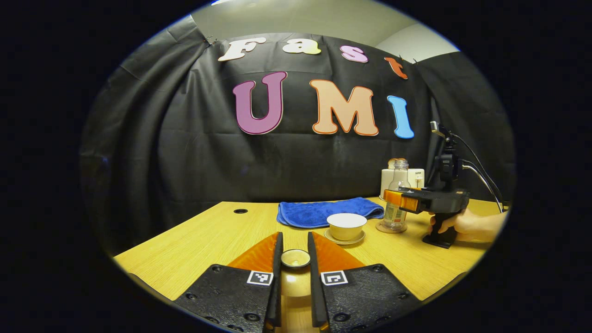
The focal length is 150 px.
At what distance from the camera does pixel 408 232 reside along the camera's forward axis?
0.829 ft

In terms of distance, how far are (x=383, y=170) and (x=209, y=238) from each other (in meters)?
0.727

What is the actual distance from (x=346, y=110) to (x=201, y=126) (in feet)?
2.279

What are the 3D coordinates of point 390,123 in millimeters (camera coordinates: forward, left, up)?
(627, -503, 276)

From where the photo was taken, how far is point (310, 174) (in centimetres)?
63.6

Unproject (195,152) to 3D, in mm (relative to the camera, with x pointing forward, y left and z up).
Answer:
(584, 467, 91)

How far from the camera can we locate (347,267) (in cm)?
7.7

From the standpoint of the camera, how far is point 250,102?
58.3 cm

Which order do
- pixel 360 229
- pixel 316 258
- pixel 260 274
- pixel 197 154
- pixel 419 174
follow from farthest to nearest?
pixel 197 154, pixel 419 174, pixel 360 229, pixel 316 258, pixel 260 274

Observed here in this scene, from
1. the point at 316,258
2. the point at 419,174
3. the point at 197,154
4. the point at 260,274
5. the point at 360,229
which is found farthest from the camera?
the point at 197,154

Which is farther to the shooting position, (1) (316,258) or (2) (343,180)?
(2) (343,180)

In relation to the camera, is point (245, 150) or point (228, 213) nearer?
point (228, 213)

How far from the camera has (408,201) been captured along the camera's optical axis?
207 millimetres

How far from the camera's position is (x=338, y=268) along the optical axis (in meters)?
0.077

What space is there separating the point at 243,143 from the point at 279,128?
17.8 centimetres

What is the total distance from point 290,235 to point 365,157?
0.520 m

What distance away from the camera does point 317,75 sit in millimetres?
595

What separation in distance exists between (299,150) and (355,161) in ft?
0.853

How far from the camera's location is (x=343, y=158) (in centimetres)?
63.2

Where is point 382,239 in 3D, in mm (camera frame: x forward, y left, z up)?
(256, -197, -178)

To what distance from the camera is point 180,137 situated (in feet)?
1.760

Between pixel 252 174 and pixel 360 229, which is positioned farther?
pixel 252 174

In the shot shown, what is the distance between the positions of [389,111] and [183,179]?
1.110 m
